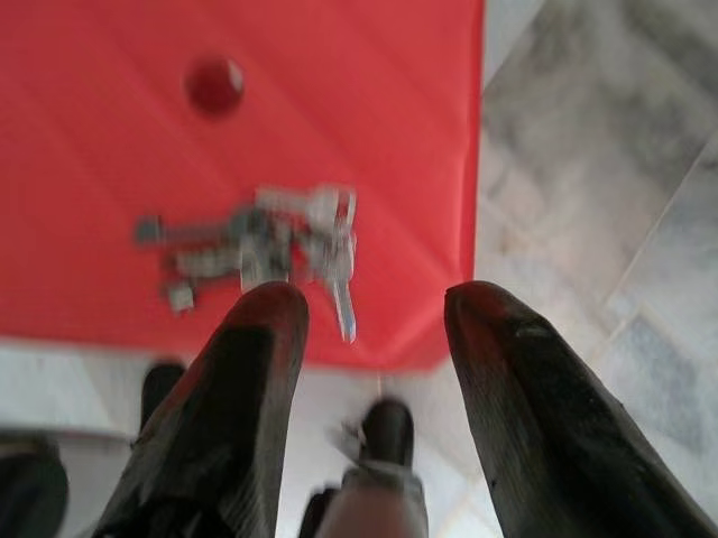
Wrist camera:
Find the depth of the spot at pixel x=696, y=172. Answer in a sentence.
In this image, the depth of the spot at pixel x=696, y=172 is roughly 24.9 inches.
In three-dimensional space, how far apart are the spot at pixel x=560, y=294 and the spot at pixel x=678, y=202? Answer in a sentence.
The spot at pixel x=560, y=294 and the spot at pixel x=678, y=202 sit about 8.4 inches from each other.
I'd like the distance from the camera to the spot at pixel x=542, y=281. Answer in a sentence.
The spot at pixel x=542, y=281 lies at roughly 25.1 inches from the camera.
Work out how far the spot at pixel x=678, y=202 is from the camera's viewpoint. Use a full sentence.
The distance between the camera and the spot at pixel x=678, y=202 comes out to 24.9 inches.
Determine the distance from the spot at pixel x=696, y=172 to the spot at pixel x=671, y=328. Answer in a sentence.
The distance of the spot at pixel x=696, y=172 from the spot at pixel x=671, y=328 is about 8.9 inches.
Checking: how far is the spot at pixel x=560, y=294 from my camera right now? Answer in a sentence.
The camera is separated from the spot at pixel x=560, y=294 by 25.0 inches.
